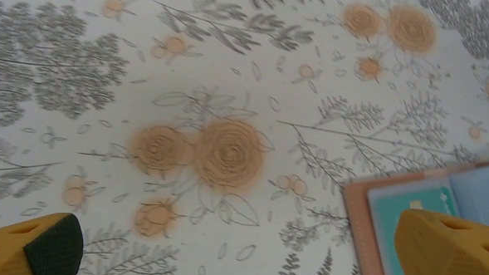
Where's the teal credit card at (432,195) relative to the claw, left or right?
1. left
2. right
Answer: 2
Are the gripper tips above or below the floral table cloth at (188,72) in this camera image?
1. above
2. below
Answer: 2
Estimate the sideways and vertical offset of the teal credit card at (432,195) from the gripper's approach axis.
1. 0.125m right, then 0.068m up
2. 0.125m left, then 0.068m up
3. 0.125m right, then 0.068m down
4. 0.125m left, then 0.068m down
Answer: 3
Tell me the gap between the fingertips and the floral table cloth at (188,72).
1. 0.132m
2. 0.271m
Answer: 1
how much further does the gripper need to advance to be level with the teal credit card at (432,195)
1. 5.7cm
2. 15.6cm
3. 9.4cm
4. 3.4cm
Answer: 3
